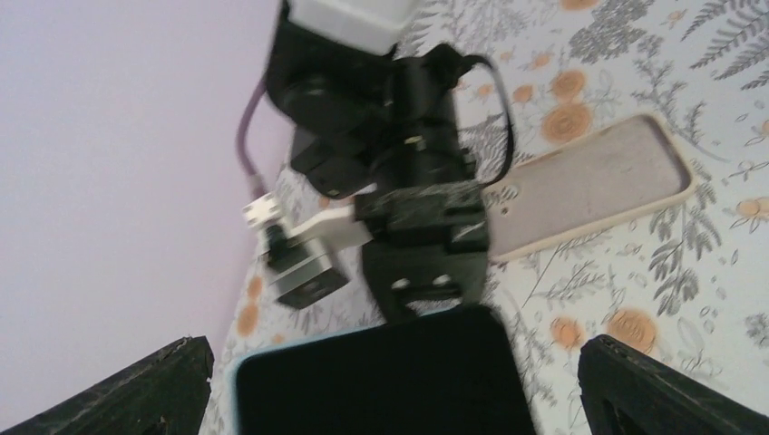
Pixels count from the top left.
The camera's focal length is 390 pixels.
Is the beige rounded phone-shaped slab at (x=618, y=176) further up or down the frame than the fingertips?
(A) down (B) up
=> B
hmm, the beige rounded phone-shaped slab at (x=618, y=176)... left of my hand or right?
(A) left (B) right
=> B
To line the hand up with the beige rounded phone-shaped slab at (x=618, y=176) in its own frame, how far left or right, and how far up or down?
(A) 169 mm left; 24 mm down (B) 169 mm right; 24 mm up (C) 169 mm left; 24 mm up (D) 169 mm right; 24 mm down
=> D
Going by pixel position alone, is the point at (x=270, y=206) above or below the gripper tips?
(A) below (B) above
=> B
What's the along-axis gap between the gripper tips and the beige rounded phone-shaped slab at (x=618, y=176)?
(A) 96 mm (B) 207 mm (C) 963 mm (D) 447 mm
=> B
